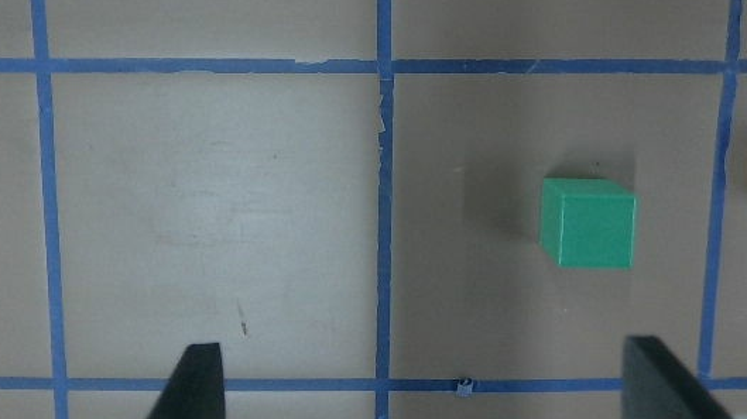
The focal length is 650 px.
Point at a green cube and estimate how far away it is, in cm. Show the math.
Location: (586, 212)
Opposite edges: (541, 222), (634, 224)
Size in the image = √((634 - 541)² + (224 - 222)²) = 93 px
Actual size ≈ 6.2 cm
Distance from the camera = focal length × actual size / size in the image = 650 × 6.2 / 93 = 43.3 cm
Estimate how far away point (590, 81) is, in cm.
47.1
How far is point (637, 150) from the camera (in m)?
0.48
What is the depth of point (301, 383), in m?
0.50
